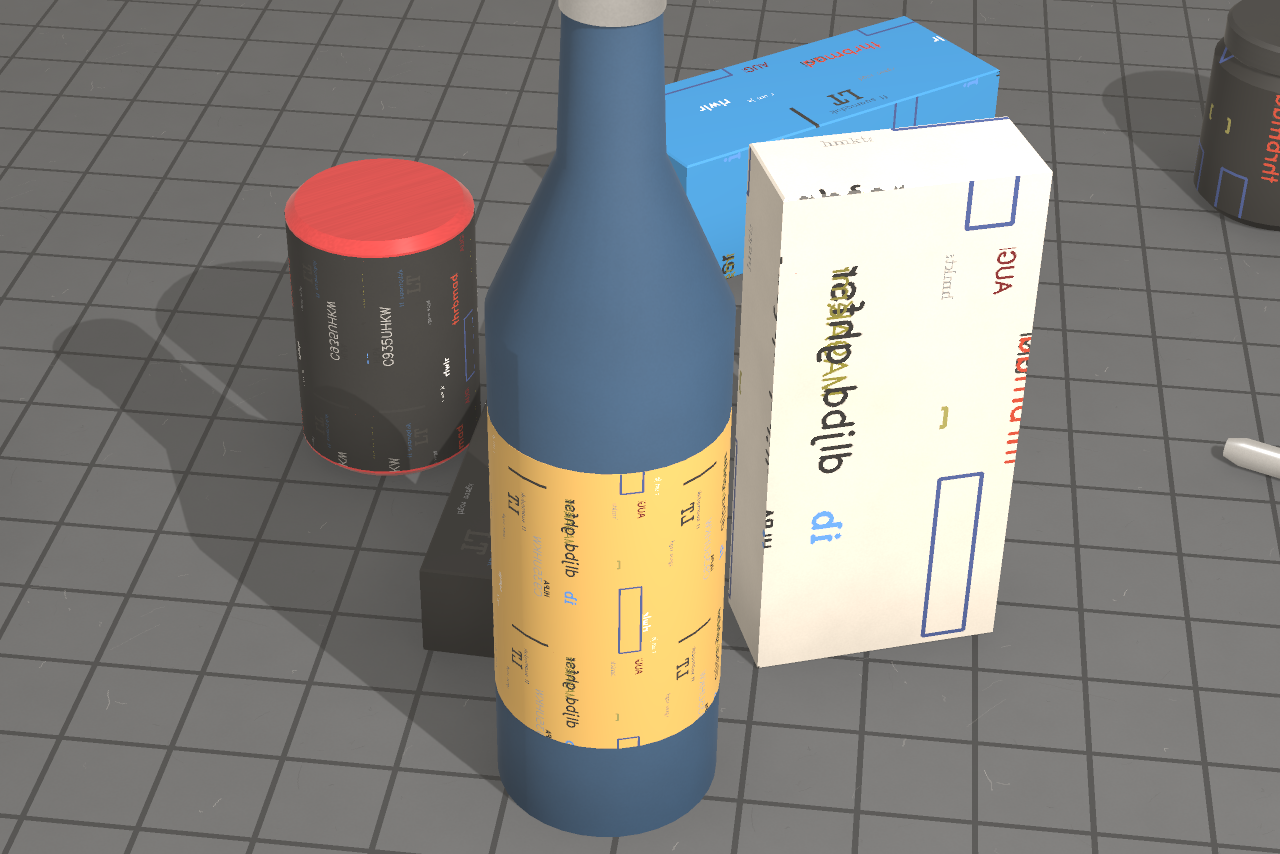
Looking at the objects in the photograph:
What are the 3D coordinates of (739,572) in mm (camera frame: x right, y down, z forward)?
(37, 54, 852)

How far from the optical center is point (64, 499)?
0.924m

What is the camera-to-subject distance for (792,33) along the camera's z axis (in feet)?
4.224

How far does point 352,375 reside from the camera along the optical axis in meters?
0.909

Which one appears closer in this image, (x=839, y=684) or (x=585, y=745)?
(x=585, y=745)

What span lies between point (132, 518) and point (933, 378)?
0.330 m

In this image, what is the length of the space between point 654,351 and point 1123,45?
27.29 inches

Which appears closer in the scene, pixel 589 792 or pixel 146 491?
pixel 589 792

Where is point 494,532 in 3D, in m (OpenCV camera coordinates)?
(-0.046, 0.033, 0.733)

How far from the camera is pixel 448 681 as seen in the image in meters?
0.837

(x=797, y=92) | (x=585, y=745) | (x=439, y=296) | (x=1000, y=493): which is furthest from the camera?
(x=797, y=92)

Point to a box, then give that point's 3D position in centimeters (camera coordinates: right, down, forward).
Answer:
[881,383], at (8.2, -1.5, 78.4)

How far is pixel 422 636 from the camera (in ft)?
2.813

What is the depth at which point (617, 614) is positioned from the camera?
28.29 inches

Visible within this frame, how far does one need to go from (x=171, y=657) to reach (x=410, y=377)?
0.147 m

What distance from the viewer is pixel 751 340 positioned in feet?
2.602

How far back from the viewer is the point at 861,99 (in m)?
1.076

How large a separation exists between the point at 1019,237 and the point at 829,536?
12.8 cm
